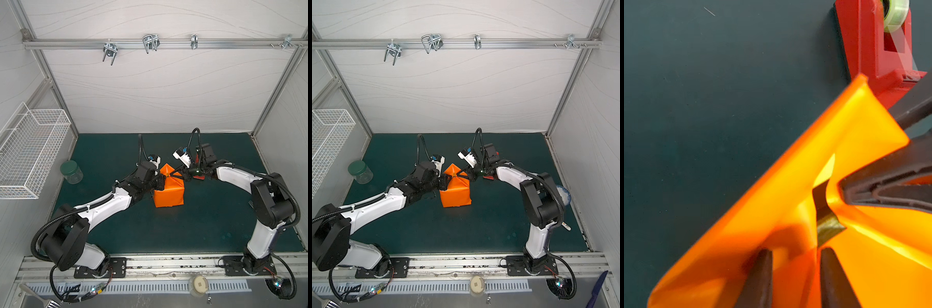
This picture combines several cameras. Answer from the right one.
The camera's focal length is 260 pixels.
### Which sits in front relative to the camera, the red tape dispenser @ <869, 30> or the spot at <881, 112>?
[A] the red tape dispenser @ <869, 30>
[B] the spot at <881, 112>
B

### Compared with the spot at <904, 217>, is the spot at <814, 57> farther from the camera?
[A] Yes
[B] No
A

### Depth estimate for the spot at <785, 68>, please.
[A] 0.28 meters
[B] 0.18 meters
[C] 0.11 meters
A

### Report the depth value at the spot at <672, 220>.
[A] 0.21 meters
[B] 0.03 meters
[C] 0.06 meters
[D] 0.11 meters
A

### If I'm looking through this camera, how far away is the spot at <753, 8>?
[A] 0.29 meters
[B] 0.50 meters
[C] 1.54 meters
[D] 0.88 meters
A

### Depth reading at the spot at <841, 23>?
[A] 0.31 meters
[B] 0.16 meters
A

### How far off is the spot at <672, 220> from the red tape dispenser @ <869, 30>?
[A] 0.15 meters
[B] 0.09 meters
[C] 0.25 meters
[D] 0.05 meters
C

